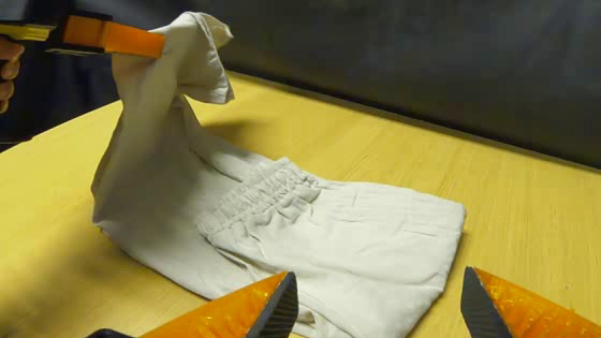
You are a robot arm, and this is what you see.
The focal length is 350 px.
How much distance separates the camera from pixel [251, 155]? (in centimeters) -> Pixel [251, 155] sits about 48.1 centimeters away.
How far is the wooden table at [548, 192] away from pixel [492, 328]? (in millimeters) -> Roughly 435 millimeters.
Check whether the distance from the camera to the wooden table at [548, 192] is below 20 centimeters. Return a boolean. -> false
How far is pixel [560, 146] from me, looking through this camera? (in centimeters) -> Estimated at 46.1 centimeters.
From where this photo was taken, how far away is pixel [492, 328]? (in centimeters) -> It's roughly 9.3 centimeters from the lens.
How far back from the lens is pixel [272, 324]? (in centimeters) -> Somewhere near 11.5 centimeters.
